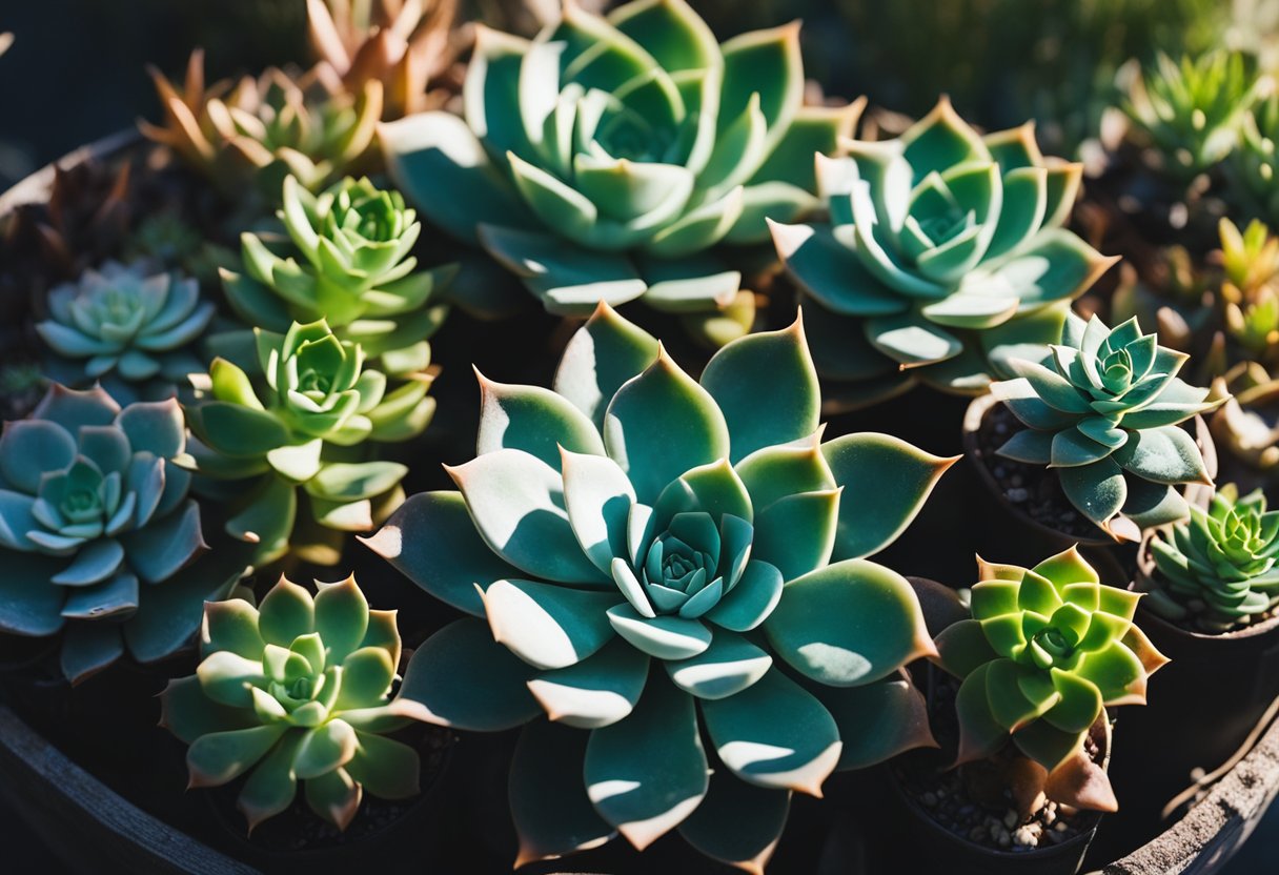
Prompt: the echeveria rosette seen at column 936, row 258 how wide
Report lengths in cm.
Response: In reality, the echeveria rosette seen at column 936, row 258 is 10.5 centimetres wide.

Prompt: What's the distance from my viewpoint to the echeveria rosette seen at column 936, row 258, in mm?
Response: Along the camera's viewing axis, the echeveria rosette seen at column 936, row 258 is 583 millimetres out.

